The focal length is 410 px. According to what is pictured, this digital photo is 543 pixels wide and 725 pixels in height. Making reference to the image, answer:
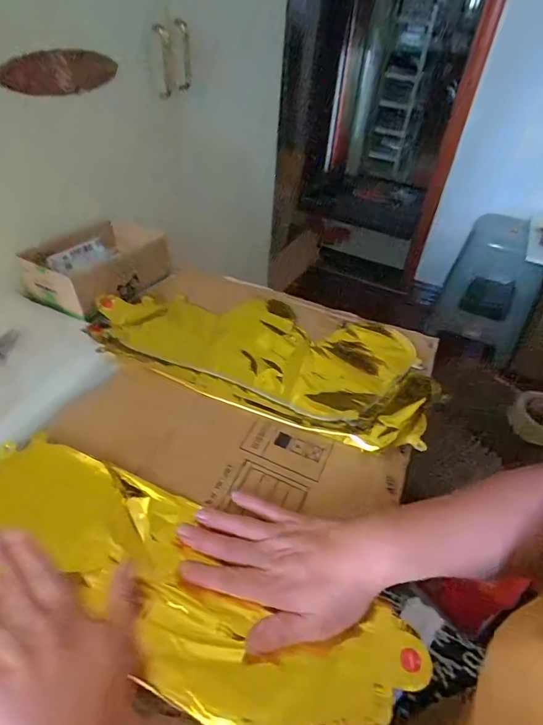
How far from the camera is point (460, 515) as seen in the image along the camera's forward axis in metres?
0.359

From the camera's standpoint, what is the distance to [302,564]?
0.323 meters

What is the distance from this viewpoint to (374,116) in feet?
0.958

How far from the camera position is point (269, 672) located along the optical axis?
0.299m

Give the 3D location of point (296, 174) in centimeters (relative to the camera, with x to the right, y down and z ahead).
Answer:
(2.6, -19.8, 43.3)

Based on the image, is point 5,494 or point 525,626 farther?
point 5,494

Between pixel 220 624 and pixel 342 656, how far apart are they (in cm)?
9.4

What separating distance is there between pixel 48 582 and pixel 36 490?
0.407 ft

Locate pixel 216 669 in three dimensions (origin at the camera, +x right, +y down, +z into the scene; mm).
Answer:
(-40, 221, 296)

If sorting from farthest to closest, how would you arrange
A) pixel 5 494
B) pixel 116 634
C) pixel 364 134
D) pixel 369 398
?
pixel 369 398, pixel 5 494, pixel 364 134, pixel 116 634

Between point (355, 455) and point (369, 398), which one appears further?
point (369, 398)

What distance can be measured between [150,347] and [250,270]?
0.699ft

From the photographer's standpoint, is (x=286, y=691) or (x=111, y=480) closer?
(x=286, y=691)

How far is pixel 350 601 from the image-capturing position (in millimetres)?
305

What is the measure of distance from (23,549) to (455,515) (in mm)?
346

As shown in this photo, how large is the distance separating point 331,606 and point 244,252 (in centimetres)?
46.3

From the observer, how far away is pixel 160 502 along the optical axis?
0.384 metres

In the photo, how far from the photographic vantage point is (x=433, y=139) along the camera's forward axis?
0.327 meters

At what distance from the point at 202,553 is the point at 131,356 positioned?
0.278 m

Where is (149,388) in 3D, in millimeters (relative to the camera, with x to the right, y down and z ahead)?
(-147, 31, 493)

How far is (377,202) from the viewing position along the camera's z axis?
438 mm

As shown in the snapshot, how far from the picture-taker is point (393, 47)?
7.83 inches

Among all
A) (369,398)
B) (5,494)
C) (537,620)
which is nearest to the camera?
(537,620)
